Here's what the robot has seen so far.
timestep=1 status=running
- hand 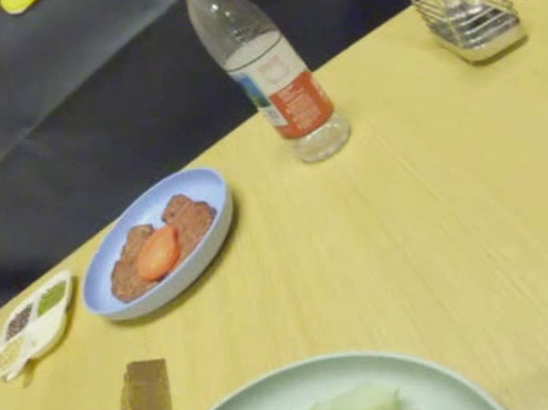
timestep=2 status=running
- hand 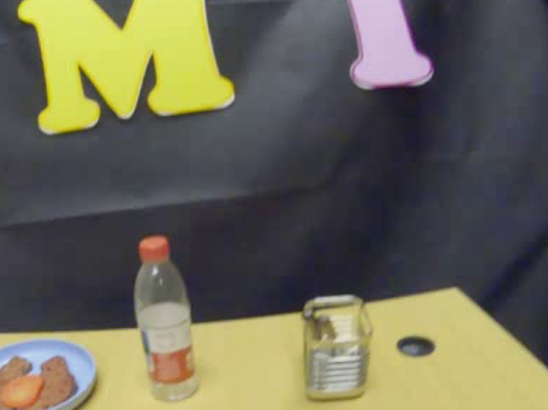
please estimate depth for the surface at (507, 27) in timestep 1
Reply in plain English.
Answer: Around 37.6 cm.
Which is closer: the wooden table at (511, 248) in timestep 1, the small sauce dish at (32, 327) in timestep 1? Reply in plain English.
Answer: Pretty sure it's the wooden table.
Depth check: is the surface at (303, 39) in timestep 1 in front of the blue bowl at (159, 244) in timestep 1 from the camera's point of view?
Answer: No
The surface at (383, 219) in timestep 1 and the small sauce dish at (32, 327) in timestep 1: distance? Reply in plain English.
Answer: Straight line: 46.6 cm.
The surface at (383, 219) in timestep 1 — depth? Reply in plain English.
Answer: Approximately 35.7 cm.
